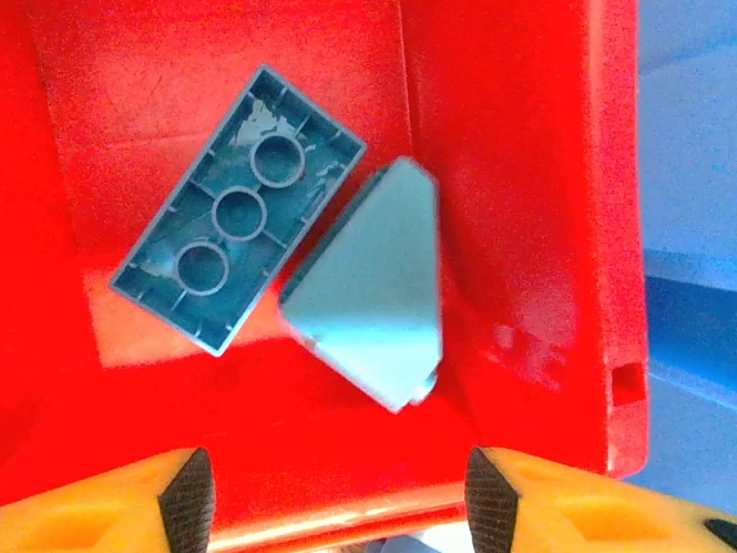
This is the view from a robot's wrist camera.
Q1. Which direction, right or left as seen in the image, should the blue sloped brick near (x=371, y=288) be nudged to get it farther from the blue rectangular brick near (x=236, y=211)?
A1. right

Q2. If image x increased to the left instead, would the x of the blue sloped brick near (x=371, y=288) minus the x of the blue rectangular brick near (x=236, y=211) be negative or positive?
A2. negative

